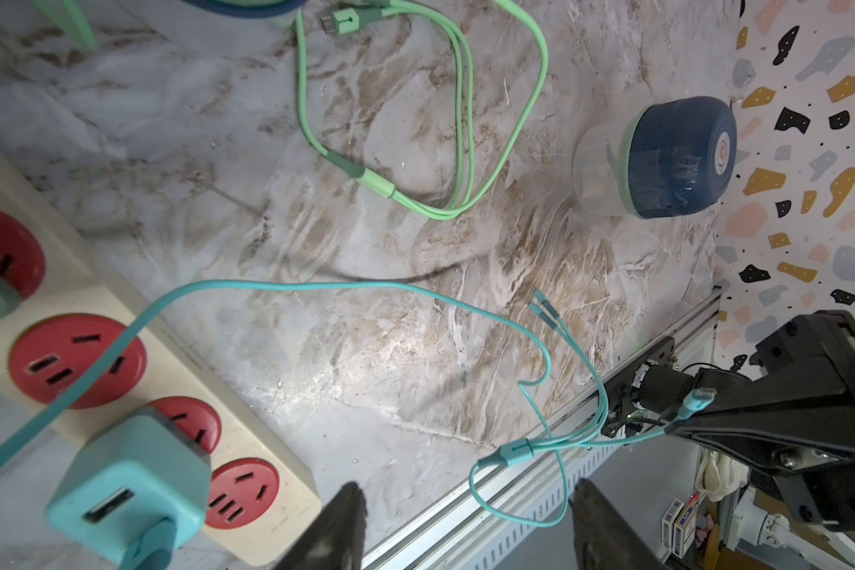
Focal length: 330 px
If the goal is to move the gripper away from the teal plug adapter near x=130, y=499, is the correct sideways direction left or right?
Answer:
right
Ignoring left and right, is the teal plug adapter up or down from the power strip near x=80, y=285 in the picture?
Answer:
down
Holding the power strip in place, does the gripper have to shift left to align with it horizontally? Write 1 for yes and 0 for no.
Answer:
1
